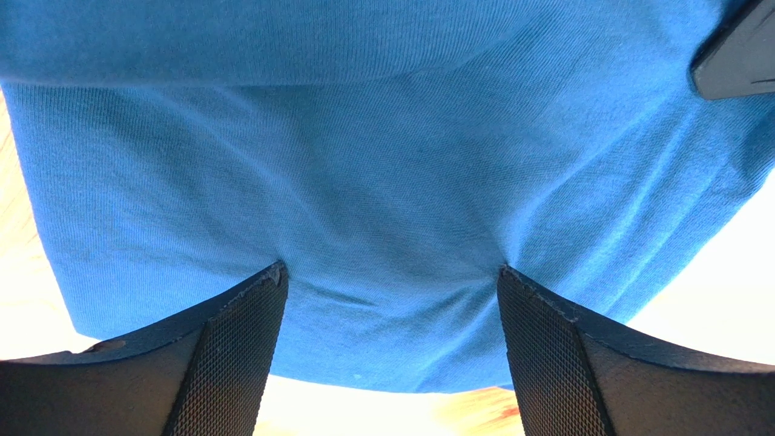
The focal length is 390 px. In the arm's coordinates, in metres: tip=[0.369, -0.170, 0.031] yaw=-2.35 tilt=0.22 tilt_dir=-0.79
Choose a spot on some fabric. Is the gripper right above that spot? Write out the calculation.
Fabric: at (392, 163)
Spot straight below the gripper: (391, 264)
Offset right in the picture: about 0.000 m
Offset up in the picture: about 0.040 m
Picture right, in the arm's axes = (cos(yaw), sin(yaw)) = (cos(-2.35), sin(-2.35)) = (-0.703, -0.711)
Picture up, in the arm's axes = (-sin(yaw), cos(yaw)) = (0.711, -0.703)
Move = offset right * picture right + offset up * picture up = 0.000 * (-0.703, -0.711) + 0.040 * (0.711, -0.703) = (0.028, -0.028) m
New position = tip + move = (0.369, -0.170) + (0.028, -0.028) = (0.397, -0.198) m
Length of the move = sqrt(0.028^2 + (-0.028)^2) = 0.040 m
Lined up (within 0.02 m)? 0.040 >= 0.02, so no
